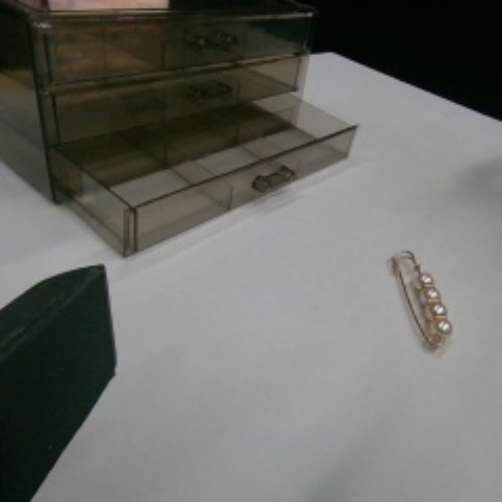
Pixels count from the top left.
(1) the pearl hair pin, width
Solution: 0.019 meters
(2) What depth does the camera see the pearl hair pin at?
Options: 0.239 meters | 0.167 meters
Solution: 0.239 meters
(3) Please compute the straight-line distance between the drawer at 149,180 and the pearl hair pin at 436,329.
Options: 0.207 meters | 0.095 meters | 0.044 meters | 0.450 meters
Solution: 0.207 meters
